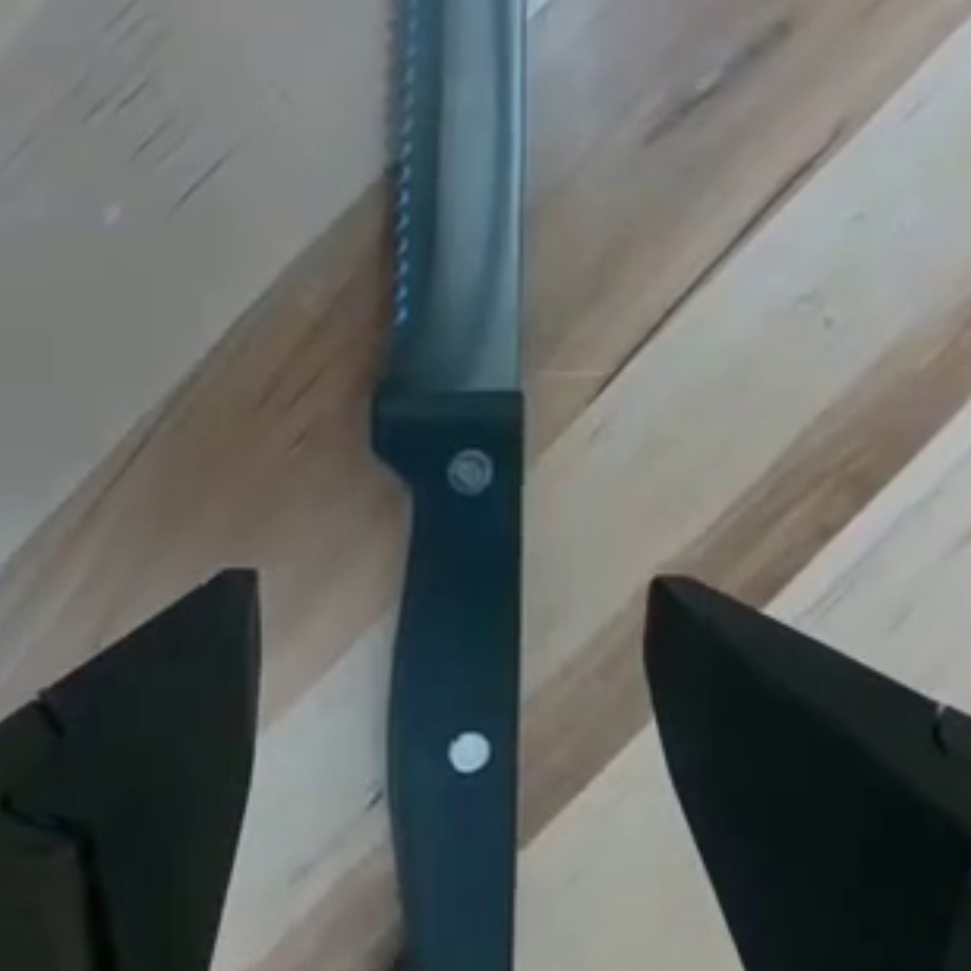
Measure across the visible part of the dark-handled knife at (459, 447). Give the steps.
Actual span ~ 2.0 cm
Endpoints: (376, 447), (521, 448)
Apparent span = sqrt((521 - 376)**2 + (448 - 447)**2) = 145 px
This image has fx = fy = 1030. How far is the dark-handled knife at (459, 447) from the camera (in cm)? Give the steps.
Distance from the camera = focal length * actual span / apparent span = 1030 * 2.0 / 145 = 14.2 cm
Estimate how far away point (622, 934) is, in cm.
17.1
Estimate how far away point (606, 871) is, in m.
0.168
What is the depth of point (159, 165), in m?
0.135
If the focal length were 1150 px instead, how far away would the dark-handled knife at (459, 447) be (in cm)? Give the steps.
Distance from the camera = focal length * actual span / apparent span = 1150 * 2.0 / 145 = 15.9 cm
